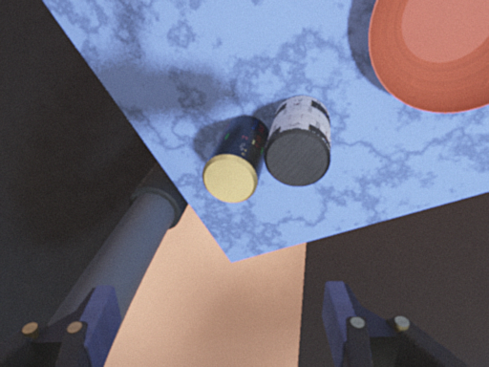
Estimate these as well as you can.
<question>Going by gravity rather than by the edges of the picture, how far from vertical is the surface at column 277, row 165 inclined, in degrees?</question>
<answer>90</answer>
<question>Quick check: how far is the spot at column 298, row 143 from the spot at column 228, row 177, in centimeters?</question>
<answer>8.7</answer>
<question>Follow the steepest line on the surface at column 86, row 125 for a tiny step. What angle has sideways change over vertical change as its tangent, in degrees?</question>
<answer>0</answer>
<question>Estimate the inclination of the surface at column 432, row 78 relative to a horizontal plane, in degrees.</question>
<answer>43</answer>
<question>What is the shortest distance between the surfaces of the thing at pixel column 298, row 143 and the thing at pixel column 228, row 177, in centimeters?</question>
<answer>1.0</answer>
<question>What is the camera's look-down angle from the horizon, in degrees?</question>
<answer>55</answer>
